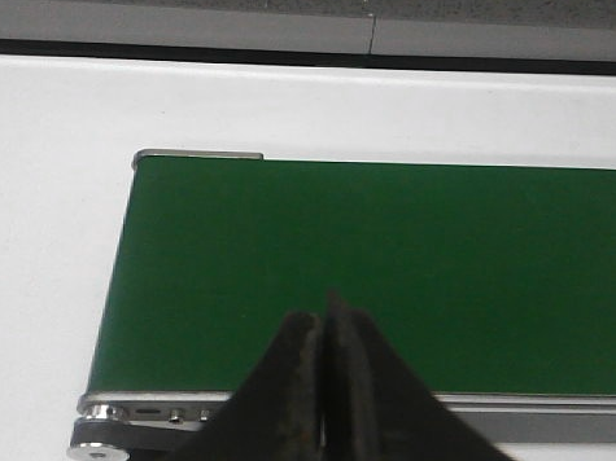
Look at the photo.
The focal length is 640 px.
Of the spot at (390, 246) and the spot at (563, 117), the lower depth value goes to the spot at (390, 246).
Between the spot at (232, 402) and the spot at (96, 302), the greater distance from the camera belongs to the spot at (96, 302).
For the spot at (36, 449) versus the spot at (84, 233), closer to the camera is the spot at (36, 449).
